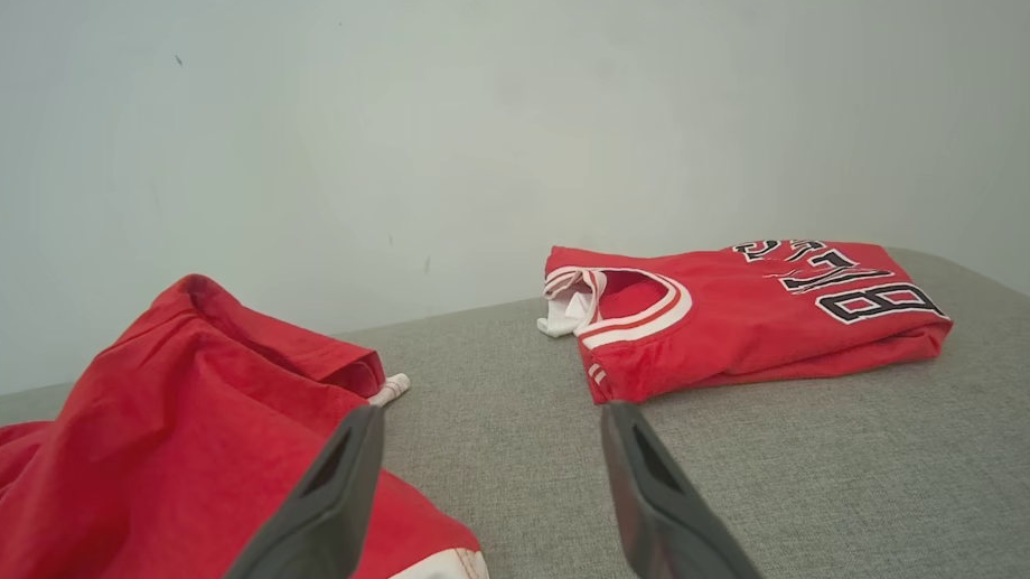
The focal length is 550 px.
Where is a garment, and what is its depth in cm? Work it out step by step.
Pixel: (762, 309)
Opposite edges: (539, 326), (940, 312)
Size in pixels = √((940 − 539)² + (326 − 312)²) = 401 px
Actual size ≈ 22.5 cm
Distance from the camera = focal length × actual size ÷ size in pixels = 550 × 22.5 ÷ 401 = 30.9 cm
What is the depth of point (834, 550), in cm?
19.9
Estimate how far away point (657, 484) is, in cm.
8.6
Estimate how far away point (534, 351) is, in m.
0.355
